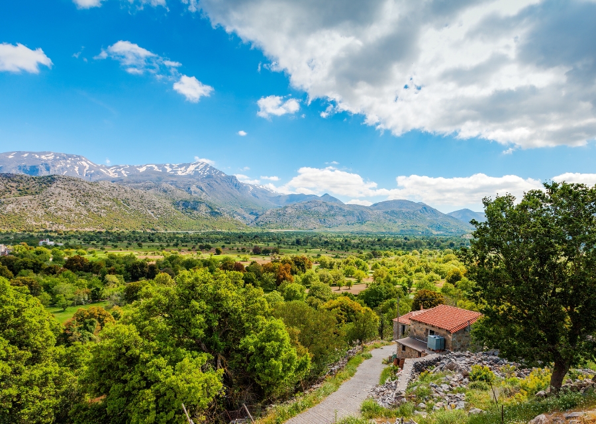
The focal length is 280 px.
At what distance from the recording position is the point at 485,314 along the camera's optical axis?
13.5 meters

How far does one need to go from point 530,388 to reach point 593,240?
906 cm

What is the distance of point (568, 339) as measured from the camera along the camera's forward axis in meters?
11.8

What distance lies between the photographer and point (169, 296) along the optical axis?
1872cm

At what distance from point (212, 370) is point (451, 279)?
75.0 metres

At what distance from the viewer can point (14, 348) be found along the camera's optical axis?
61.7ft

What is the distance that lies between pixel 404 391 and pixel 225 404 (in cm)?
1203

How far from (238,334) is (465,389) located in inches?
573

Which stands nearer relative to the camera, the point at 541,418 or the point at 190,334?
the point at 541,418

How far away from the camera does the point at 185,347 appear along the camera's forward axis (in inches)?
711

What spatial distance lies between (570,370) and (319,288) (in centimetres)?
4479

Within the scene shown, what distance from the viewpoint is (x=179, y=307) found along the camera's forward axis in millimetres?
18375

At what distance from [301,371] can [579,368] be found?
713 inches

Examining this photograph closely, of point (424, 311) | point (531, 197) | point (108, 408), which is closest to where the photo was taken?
point (531, 197)

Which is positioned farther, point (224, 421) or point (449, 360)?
point (449, 360)

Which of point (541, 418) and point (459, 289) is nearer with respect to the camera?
point (541, 418)

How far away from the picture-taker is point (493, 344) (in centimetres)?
1320

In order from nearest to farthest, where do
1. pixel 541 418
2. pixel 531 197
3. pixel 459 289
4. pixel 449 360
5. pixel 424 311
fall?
1. pixel 541 418
2. pixel 531 197
3. pixel 449 360
4. pixel 424 311
5. pixel 459 289

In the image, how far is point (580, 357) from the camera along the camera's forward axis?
457 inches

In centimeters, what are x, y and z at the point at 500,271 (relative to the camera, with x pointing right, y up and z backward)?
(912, -270, -1266)

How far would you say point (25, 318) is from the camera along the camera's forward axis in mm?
19969

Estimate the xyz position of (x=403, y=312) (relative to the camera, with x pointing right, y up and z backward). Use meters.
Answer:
(17.63, -16.74, -46.88)

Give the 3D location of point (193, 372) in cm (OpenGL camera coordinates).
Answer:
(-569, -871, -1523)
